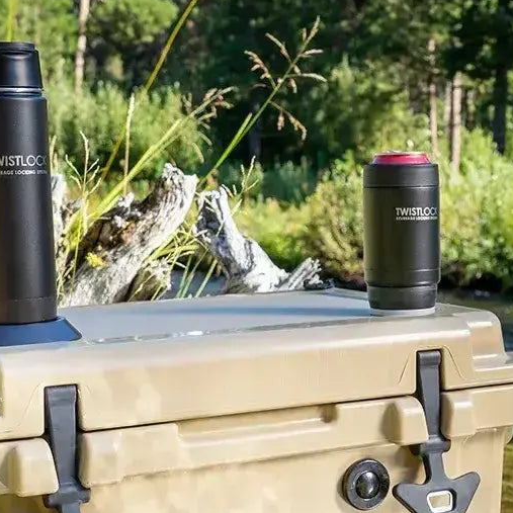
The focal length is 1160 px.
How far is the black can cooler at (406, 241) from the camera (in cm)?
183.9
